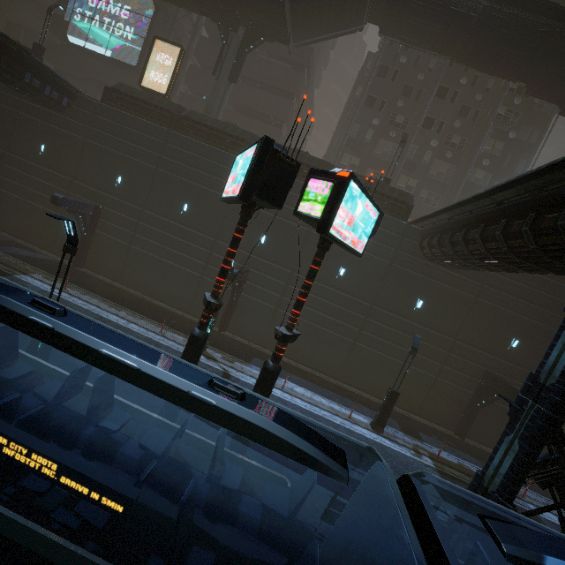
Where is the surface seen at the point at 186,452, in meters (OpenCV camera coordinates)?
(-3.07, 5.45, 9.05)

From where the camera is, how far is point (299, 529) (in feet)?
14.5

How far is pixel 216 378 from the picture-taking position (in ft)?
12.4

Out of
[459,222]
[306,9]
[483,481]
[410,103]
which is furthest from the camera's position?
[410,103]

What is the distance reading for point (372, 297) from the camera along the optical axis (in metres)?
19.7

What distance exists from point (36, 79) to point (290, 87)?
21749 mm

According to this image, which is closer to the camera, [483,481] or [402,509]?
[402,509]

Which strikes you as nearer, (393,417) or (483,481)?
(483,481)

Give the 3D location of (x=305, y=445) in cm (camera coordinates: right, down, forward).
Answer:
(29, 200, 347)

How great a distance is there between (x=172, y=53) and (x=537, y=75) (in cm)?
3688

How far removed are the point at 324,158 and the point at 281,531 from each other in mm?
34346

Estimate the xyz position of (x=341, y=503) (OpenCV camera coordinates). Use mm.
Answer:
(1987, 7486, 9562)

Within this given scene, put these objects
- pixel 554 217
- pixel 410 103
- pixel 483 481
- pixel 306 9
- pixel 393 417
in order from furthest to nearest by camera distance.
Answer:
pixel 410 103 > pixel 306 9 > pixel 393 417 > pixel 554 217 > pixel 483 481

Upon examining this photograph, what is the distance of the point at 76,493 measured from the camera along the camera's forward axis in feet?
9.11

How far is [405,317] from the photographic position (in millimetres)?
19719

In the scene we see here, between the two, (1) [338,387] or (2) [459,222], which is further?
(1) [338,387]

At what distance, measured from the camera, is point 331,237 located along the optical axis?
6.82 metres

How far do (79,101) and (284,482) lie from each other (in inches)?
1083

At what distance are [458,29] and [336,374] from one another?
2603 centimetres

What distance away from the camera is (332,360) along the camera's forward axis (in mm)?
20281

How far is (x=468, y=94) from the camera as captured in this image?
2812 cm

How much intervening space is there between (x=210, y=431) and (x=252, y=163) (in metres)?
9.29

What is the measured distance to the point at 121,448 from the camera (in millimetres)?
4551
